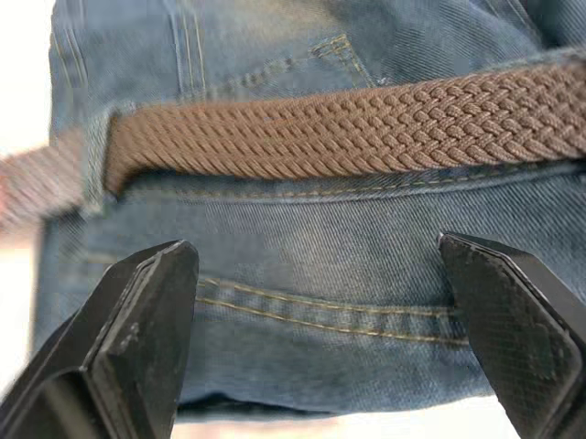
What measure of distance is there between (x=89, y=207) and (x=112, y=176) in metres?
0.01

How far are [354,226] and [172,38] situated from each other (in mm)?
143

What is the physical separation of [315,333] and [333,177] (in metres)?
0.05

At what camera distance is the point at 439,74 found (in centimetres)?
12.7

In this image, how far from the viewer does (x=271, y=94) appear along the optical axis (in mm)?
151

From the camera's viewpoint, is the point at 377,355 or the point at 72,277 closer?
the point at 377,355

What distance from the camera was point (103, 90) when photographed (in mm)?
181

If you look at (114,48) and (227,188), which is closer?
(227,188)

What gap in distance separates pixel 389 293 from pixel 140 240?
8.5 centimetres

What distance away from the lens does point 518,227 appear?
0.10 meters

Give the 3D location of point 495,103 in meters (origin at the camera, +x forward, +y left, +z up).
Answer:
(0.104, -0.061, 0.032)

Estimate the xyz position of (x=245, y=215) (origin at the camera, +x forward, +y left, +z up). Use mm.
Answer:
(124, 15, -1)

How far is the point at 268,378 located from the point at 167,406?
0.04 m

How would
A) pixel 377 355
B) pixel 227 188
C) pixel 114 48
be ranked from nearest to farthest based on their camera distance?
pixel 377 355
pixel 227 188
pixel 114 48

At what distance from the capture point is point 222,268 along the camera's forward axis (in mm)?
118

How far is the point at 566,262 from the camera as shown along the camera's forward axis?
0.315 feet

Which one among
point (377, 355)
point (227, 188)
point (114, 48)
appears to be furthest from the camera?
point (114, 48)

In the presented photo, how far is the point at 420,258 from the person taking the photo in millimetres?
107

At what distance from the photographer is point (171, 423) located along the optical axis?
7.4 cm

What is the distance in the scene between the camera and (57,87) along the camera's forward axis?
195 mm

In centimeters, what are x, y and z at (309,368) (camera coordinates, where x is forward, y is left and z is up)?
(10.1, -0.6, -4.4)

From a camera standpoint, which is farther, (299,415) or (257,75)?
(257,75)

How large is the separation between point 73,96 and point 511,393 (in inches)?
8.61
